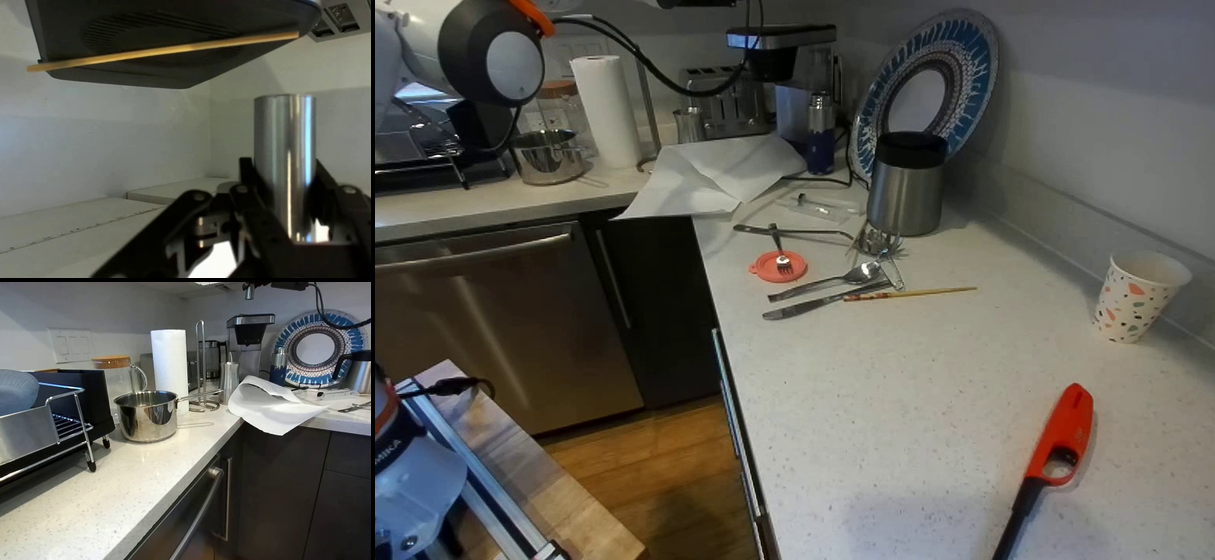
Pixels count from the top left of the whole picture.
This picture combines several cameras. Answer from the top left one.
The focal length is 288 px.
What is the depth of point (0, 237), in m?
0.35
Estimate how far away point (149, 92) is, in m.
0.67
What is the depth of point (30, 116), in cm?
46.4
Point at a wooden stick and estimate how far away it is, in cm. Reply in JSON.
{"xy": [160, 52], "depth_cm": 21.4}
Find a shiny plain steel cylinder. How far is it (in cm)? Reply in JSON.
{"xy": [284, 129], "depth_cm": 13.0}
